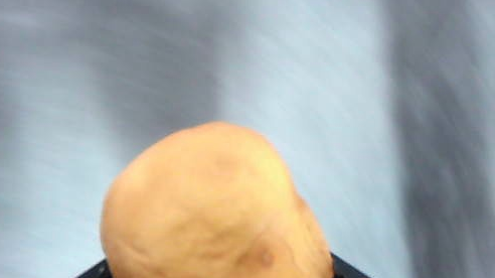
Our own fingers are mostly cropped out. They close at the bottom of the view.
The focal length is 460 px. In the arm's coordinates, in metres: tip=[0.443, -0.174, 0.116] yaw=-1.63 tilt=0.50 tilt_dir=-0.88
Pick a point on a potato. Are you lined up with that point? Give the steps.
Potato: pixel (224, 276)
Spot straight below the gripper: (220, 268)
Error right in the image: about -0.013 m
Error up in the image: about 0.007 m
Image right, in the arm's axes = (cos(yaw), sin(yaw)) = (cos(-1.63), sin(-1.63)) = (-0.059, -0.998)
Image up, in the arm's axes = (-sin(yaw), cos(yaw)) = (0.998, -0.059)
Move = error right * image right + error up * image up = -0.013 * (-0.059, -0.998) + 0.007 * (0.998, -0.059) = (0.008, 0.013) m
Goal = tip + move = (0.443, -0.174) + (0.008, 0.013) = (0.451, -0.161) m
Length of the move = sqrt(0.008^2 + 0.013^2) = 0.015 m
Lined up (within 0.02 m)? 0.015 < 0.02, so yes
